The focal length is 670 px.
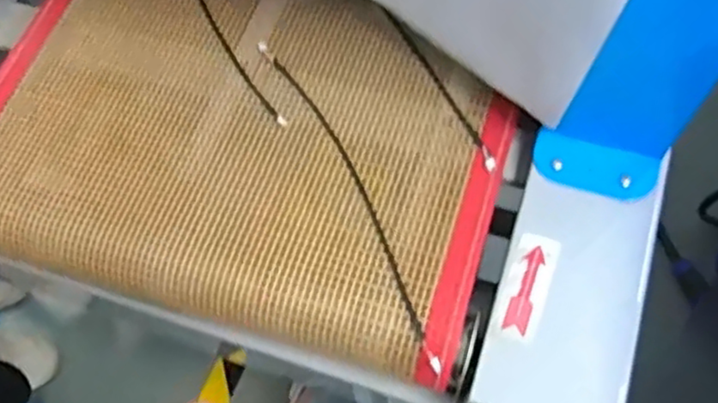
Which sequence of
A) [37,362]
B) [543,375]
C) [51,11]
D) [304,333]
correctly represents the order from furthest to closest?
[37,362] > [51,11] > [304,333] > [543,375]

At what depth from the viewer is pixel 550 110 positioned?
42.5cm

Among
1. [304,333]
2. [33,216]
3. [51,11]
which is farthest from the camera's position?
[51,11]

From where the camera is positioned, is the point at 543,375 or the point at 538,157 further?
the point at 538,157

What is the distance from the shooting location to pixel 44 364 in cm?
92.6

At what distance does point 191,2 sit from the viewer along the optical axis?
0.543 meters

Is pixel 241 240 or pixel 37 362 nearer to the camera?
pixel 241 240

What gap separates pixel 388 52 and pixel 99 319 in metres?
0.795

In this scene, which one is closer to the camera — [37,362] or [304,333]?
[304,333]

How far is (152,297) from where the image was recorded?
1.526 feet

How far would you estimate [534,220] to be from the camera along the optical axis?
1.419ft

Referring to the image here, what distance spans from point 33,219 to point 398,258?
0.263 metres

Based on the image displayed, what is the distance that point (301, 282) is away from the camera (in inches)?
17.37

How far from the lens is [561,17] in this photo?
1.229 feet

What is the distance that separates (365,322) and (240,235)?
0.106 metres

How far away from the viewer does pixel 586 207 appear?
435 mm

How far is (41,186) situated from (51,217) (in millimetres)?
26

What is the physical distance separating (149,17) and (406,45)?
209mm

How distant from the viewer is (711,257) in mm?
1036

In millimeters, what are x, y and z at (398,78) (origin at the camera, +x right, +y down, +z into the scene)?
(30, -93, 506)

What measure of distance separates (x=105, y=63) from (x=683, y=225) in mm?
850

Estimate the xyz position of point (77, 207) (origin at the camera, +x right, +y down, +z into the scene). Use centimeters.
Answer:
(-20.2, 0.5, 48.3)

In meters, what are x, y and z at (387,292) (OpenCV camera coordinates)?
(0.018, 0.058, 0.429)
